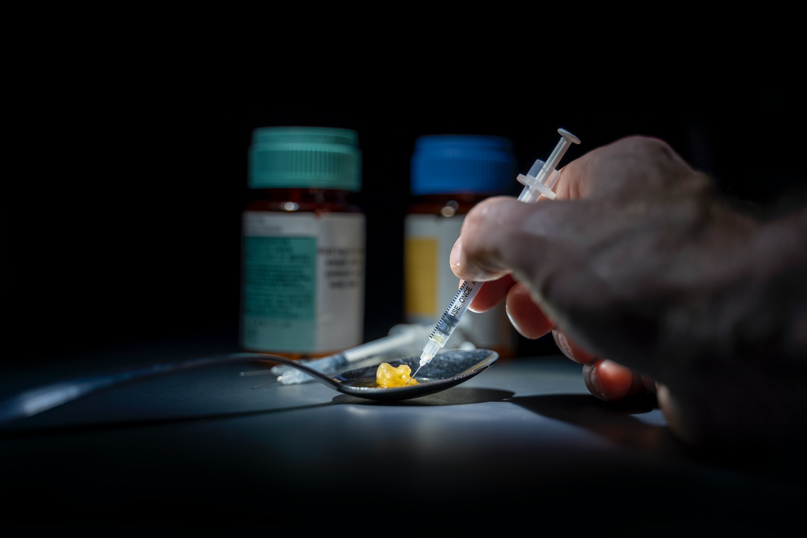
Q1. Please report the distance between the lens and the point at x=554, y=250.
A1. 27.6 centimeters

Q2. Report the depth value at the teal bottle cap at x=305, y=158.
A2. 39.2 centimeters

Q3. Give an estimate of the distance between the syringe at x=471, y=289 and the pill bottle with teal cap at x=302, y=243.
A3. 8.0 centimeters

Q4. Which one is more distant from the lens: the syringe barrel at x=454, y=311 or the point at x=220, y=164?
A4. the point at x=220, y=164

Q5. I'm checking: the pill bottle with teal cap at x=302, y=243 further than 30 centimeters from the camera?
A5. yes

Q6. How much farther off is the point at x=414, y=317 than the syringe at x=471, y=289?
A6. 7.7 centimeters

Q7. Estimate how far from the lens the blue bottle cap at x=462, y=165 is.
A7. 41.1 centimeters

